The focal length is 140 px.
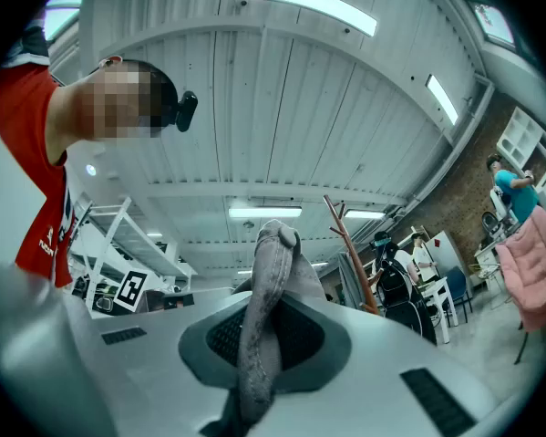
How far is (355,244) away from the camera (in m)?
4.248

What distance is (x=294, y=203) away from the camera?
2.655 metres

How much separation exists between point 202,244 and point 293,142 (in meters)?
3.236

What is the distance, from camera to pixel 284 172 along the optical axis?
6.653 ft

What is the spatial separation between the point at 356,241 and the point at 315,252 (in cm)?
143.2

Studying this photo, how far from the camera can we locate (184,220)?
103.23 inches

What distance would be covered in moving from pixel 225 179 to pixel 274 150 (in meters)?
0.853

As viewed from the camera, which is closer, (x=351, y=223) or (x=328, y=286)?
(x=351, y=223)

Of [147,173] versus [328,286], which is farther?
[328,286]

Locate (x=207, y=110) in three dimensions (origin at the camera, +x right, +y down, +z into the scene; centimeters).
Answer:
(-72.6, -119.7, 121.2)

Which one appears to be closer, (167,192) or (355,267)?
(355,267)

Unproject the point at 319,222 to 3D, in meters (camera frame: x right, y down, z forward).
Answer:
(1.141, 0.091, 3.289)

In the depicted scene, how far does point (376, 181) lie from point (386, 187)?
49.5cm

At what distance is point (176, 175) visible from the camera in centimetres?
177.7

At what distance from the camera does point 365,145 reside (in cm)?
173.3

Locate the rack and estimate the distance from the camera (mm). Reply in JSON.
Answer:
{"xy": [351, 258], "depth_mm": 634}

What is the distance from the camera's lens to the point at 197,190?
6.160ft

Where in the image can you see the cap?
(268, 276)

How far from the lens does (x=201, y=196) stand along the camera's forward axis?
2210mm
